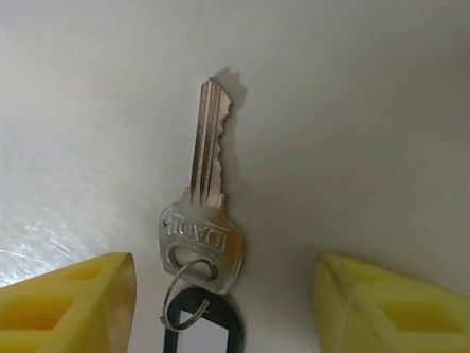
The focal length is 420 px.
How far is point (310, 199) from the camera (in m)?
0.092
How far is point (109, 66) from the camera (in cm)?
11.4
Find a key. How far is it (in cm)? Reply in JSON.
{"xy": [196, 228], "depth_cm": 10.2}
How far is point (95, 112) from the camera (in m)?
0.117
